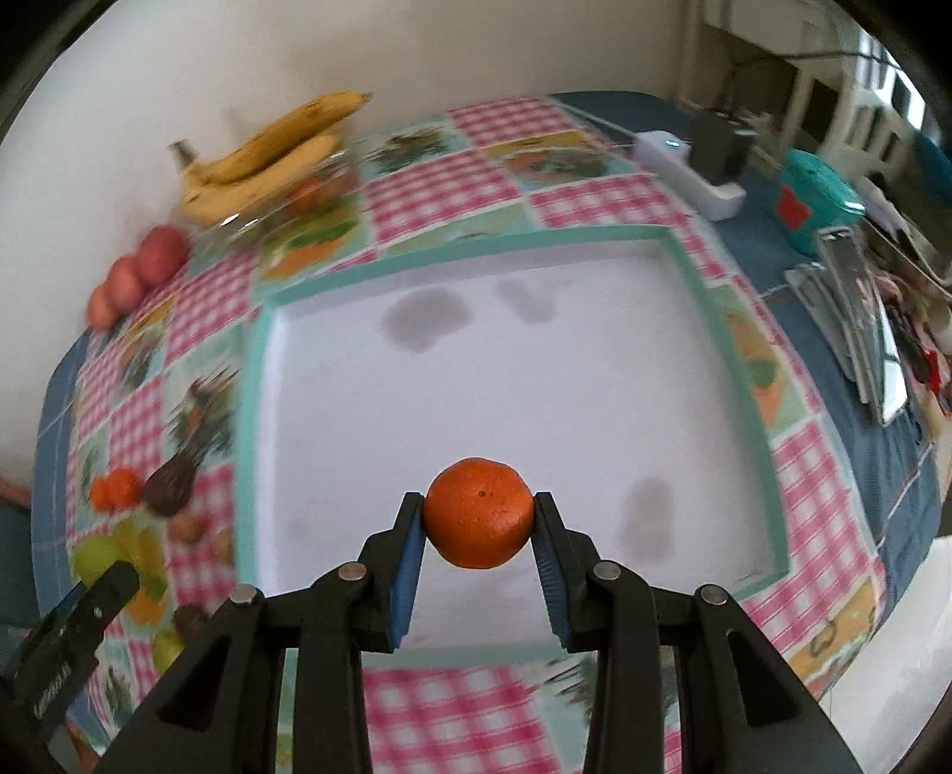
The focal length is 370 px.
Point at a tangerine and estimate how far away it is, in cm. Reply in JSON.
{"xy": [478, 512], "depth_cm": 10.1}
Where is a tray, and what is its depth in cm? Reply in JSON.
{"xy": [719, 334], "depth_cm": 18.1}
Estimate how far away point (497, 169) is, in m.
0.280
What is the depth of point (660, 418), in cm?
18.7
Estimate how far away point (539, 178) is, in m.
0.263
